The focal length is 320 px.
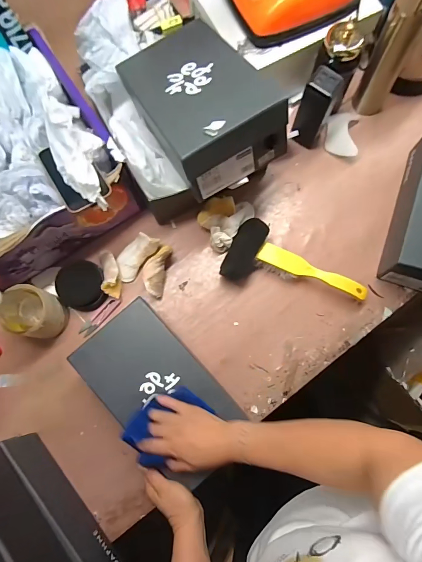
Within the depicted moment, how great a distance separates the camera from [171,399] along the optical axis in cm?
48.7

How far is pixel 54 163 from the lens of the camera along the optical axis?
555 mm

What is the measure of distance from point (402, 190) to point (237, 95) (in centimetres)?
38.8

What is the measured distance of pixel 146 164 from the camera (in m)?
0.61

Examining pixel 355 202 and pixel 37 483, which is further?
pixel 355 202

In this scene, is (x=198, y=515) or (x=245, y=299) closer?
(x=198, y=515)

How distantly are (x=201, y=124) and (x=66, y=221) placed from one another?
0.910ft

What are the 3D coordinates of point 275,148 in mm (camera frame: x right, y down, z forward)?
(110, -209, 560)

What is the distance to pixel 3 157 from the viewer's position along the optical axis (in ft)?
1.92

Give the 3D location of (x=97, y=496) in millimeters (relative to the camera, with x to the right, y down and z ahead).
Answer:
(-210, 403, 544)

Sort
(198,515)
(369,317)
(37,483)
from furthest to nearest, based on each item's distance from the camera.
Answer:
(369,317)
(37,483)
(198,515)

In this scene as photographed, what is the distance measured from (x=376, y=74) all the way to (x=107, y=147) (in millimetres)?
526

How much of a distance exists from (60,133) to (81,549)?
652 mm

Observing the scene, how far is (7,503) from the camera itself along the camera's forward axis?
0.43 m

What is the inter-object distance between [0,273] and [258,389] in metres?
0.51

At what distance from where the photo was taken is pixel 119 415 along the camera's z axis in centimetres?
49.6

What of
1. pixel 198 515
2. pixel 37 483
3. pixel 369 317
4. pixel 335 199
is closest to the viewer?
pixel 198 515

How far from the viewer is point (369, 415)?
105.8 cm

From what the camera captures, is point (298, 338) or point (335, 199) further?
point (335, 199)

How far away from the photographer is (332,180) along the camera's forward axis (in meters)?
0.69

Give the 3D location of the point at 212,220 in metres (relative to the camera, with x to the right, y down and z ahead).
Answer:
(0.007, -0.107, 0.644)

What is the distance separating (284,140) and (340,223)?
0.21 meters

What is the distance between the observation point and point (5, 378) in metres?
0.62
